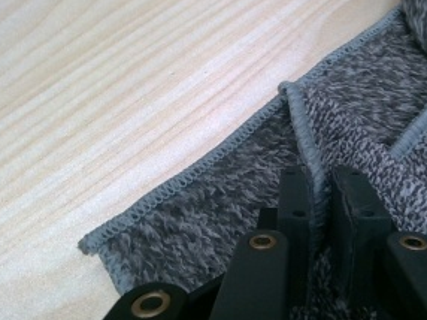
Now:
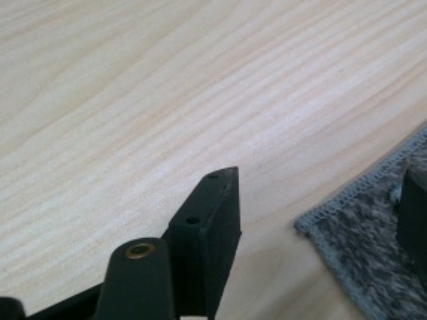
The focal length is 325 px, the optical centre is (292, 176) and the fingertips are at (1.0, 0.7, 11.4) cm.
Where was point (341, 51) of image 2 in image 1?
[175, 50]
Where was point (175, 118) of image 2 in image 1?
out of view
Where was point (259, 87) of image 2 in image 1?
[73, 105]
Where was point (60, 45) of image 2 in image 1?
out of view
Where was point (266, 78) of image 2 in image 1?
[85, 92]
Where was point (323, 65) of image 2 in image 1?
[151, 69]
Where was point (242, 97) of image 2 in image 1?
[52, 119]
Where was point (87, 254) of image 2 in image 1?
out of view
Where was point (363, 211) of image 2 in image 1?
[166, 225]
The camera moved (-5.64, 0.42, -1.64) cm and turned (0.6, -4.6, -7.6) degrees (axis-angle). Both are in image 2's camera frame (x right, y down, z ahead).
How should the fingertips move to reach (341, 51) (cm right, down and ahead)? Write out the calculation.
In image 1: (175, 50)
Lens distortion: small
With the camera's turn undone = (175, 50) rotated by (-0.6, 4.6, 7.6) degrees = (221, 44)
Disparity in x = 221 − 341 = -120 px
Pixels from centre = 221 − 292 = -71 px
Depth = (focal length × move right − pixels from centre × move ahead) / disparity = (325 × (-5.64) − (-71) × (-1.64)) / (-120) = (-1833 − 116.44) / (-120) = -1949.44 / (-120) = 16.2 cm
Right of the camera = (x − centre x) × depth / focal length = (341 − 292) × 16.2 / 325 = 2.4 cm
Down from the camera = (y − centre y) × depth / focal length = (51 − 176) × 16.2 / 325 = -6.2 cm
Offset = (right, down, depth) − fingertips = (2.4, -6.2, 16.2) − (1.0, 0.7, 11.4) = (1.4, -6.9, 4.8) cm
Is that point where the fingertips would close? no
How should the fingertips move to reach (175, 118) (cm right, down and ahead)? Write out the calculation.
In image 1: out of view, so can't triangulate
Estimated depth ≈ 14.6 cm
Right of the camera = (x − centre x) × depth / focal length = (175 − 292) × 14.6 / 325 = -5.3 cm
Down from the camera = (y − centre y) × depth / focal length = (118 − 176) × 14.6 / 325 = -2.6 cm
Offset = (right, down, depth) − fingertips = (-5.3, -2.6, 14.6) − (1.0, 0.7, 11.4) = (-6.3, -3.3, 3.2) cm
Is that point where the fingertips would close? no
